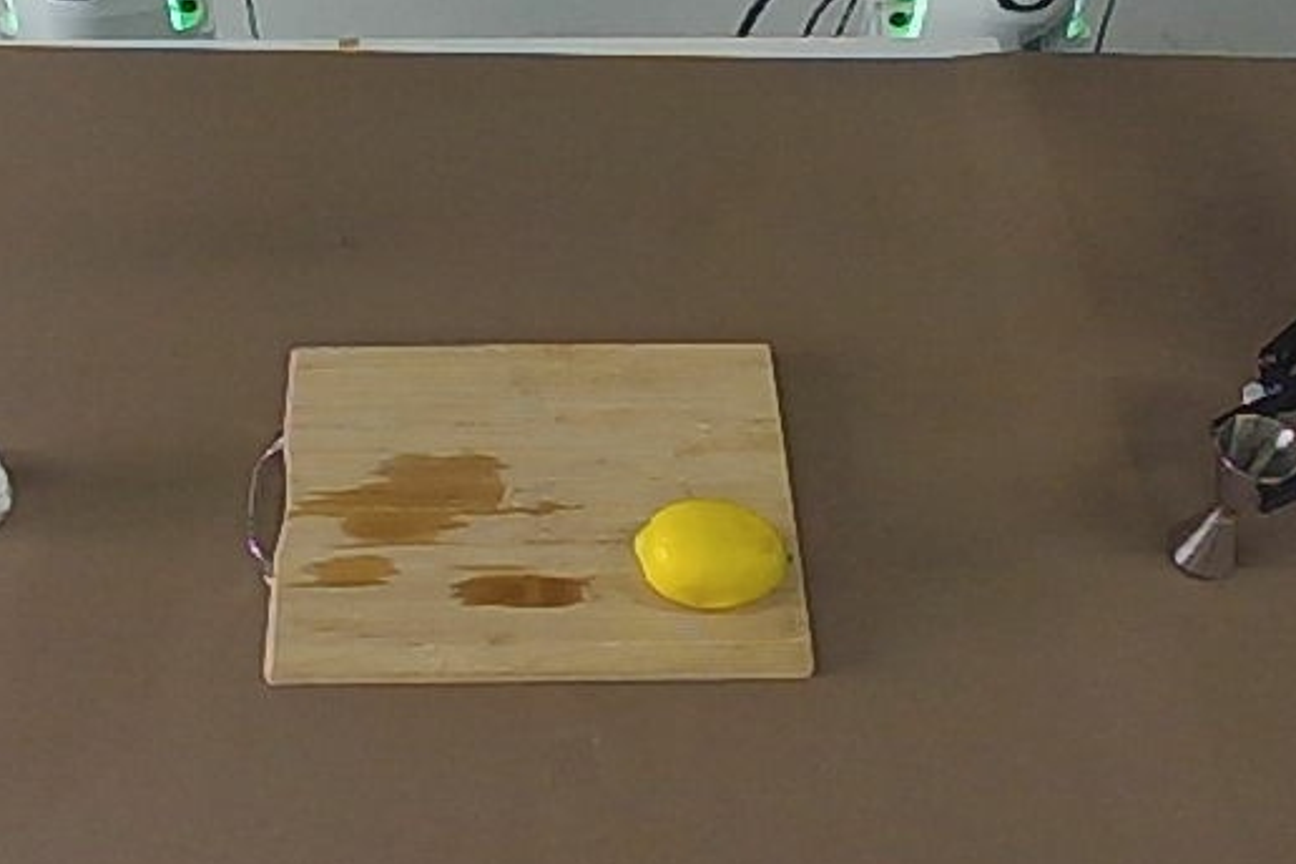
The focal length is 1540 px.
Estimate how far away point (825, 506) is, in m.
1.006
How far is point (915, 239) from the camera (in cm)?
114.1
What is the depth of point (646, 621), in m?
0.938
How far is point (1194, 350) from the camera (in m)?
1.078
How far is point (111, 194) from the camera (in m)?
1.161
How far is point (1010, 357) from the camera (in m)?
1.076
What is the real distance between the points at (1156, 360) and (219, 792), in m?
0.690
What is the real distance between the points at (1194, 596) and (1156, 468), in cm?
9.3
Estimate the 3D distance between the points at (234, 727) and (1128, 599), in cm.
55.8
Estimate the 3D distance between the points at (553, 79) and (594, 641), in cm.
50.0
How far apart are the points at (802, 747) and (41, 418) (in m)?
0.540
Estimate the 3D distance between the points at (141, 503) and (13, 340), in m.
0.170
